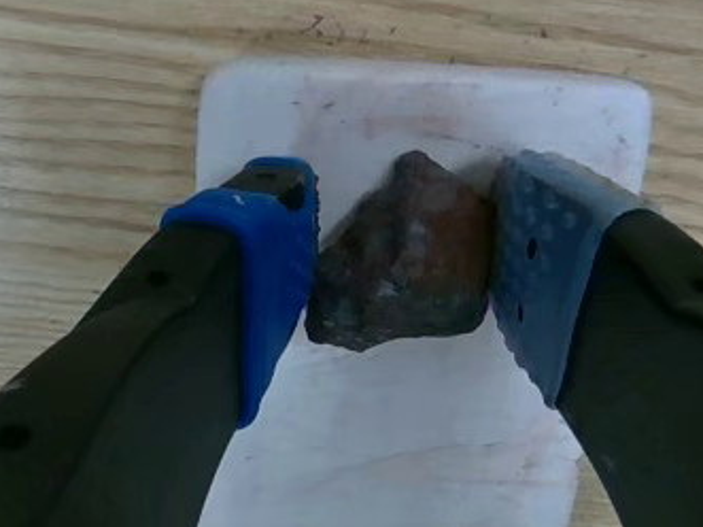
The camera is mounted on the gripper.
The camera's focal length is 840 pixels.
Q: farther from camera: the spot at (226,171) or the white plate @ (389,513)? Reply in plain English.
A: I'd go with the white plate @ (389,513).
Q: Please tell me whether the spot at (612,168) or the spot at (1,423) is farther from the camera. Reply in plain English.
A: The spot at (612,168), it's more distant.
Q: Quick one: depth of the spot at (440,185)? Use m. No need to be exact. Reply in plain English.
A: That's 0.13 m.
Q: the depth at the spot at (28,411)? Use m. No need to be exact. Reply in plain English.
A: About 0.08 m from the camera.
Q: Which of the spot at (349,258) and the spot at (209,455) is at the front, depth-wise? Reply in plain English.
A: It looks like the spot at (209,455) is nearer.
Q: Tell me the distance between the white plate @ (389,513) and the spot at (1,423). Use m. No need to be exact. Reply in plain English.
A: ~0.08 m
